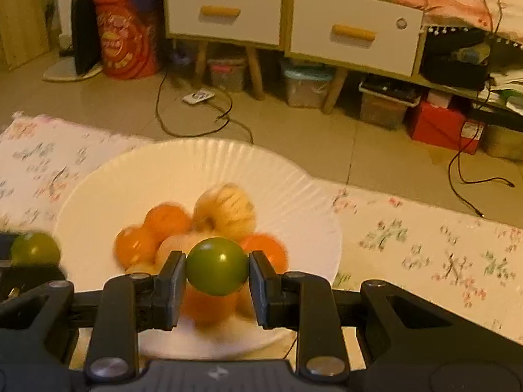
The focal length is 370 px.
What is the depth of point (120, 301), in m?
0.08
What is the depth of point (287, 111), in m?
1.11
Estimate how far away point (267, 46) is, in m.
1.02
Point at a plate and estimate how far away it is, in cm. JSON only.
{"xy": [114, 198], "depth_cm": 29.9}
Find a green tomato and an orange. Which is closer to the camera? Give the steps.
Green tomato: at (215, 261), depth ~ 14.0 cm
Orange: at (259, 239), depth ~ 23.7 cm
Compare the depths: 14.0 < 23.7
Closer to the camera: green tomato
